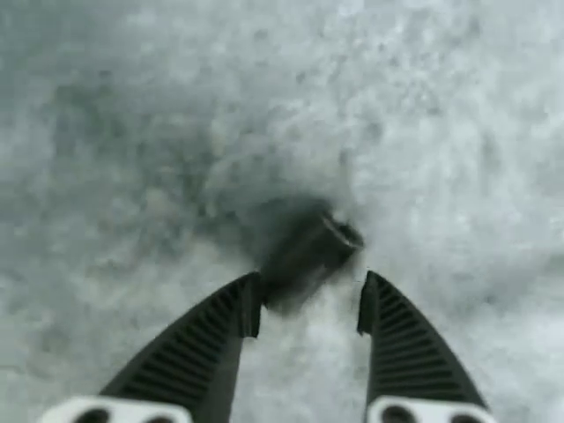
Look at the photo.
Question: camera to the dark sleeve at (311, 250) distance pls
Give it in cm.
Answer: 12.2 centimetres

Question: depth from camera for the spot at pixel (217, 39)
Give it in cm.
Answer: 11.5 centimetres

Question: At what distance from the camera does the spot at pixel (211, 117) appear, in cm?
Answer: 12.1 centimetres

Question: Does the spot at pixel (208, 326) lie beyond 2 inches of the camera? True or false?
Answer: true

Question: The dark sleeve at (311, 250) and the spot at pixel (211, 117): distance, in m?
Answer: 0.051 metres

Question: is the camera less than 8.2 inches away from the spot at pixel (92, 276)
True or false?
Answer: true

